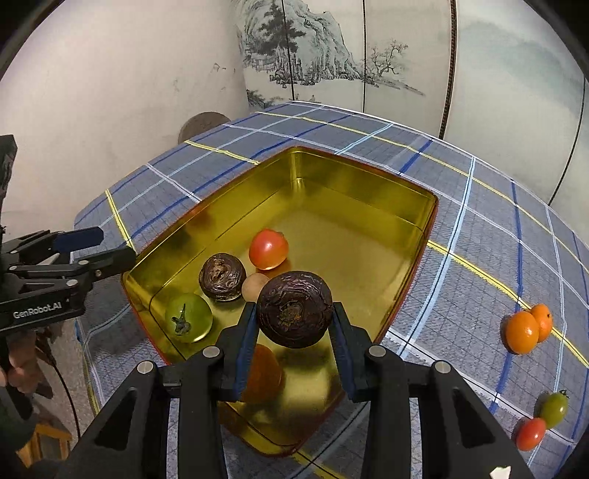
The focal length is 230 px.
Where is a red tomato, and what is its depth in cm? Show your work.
Location: (268, 248)
Edges: (253, 264), (283, 234)
Span in pixels = √((283 - 253)² + (264 - 234)²) = 42 px
Actual span ≈ 3.4 cm
Distance from the camera = focal length × actual span / span in pixels = 230 × 3.4 / 42 = 18.6 cm
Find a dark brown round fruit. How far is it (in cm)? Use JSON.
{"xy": [295, 305], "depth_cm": 10.2}
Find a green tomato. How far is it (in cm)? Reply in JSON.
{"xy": [189, 315], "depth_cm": 13.5}
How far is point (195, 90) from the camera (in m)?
1.20
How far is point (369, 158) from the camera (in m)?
0.32
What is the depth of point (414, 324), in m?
0.15
